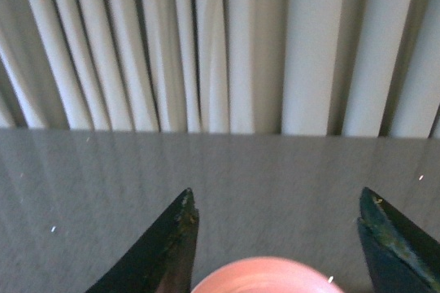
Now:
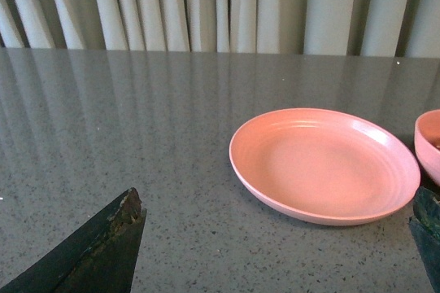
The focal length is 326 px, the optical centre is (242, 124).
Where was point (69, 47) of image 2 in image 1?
[30, 126]
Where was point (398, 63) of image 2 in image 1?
[380, 146]
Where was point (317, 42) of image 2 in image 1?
[295, 119]
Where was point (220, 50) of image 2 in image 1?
[190, 130]
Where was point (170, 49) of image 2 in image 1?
[137, 128]
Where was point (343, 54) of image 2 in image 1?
[323, 133]
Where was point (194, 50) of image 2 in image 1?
[163, 128]
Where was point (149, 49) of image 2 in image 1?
[114, 128]
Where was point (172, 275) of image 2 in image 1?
out of view
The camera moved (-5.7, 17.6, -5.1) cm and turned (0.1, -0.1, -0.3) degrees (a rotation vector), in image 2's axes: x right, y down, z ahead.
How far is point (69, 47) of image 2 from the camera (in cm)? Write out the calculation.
Match in image 1: (30, 126)
Lens distortion: small
Corrected for the turn = (30, 126) rotated by (-0.1, 0.1, 0.3) degrees = (31, 125)
Parallax in y = 125 - 47 = 78 px
Pixels from centre = 125 - 124 = 1 px
Depth = (focal length × move down - pixels from centre × move ahead) / parallax = (326 × 17.6 - 1 × (-5.1)) / 78 = (5737.6 - (-5.1)) / 78 = 5742.7 / 78 = 73.6 cm
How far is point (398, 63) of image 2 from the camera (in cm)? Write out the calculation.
Match in image 1: (380, 146)
Lens distortion: small
Corrected for the turn = (380, 146) rotated by (-0.1, 0.1, 0.3) degrees = (381, 147)
Parallax in y = 147 - 63 = 84 px
Pixels from centre = 147 - 124 = 23 px
Depth = (focal length × move down - pixels from centre × move ahead) / parallax = (326 × 17.6 - 23 × (-5.1)) / 84 = (5737.6 - (-117.3)) / 84 = 5854.9 / 84 = 69.7 cm
